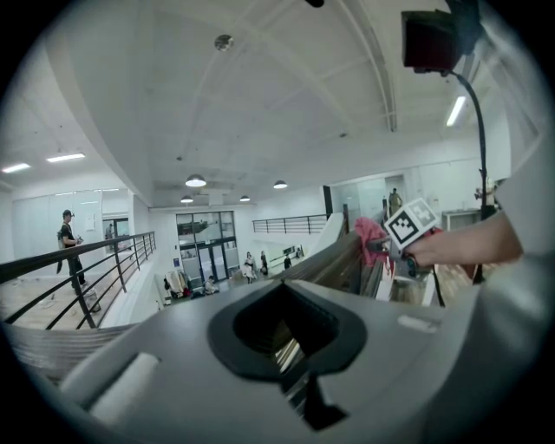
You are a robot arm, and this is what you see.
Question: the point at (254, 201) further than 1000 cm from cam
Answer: no

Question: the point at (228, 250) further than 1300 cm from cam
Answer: no

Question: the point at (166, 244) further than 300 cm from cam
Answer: yes

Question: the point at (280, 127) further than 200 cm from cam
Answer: yes

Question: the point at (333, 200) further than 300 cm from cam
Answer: yes

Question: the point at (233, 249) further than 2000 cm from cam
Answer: no

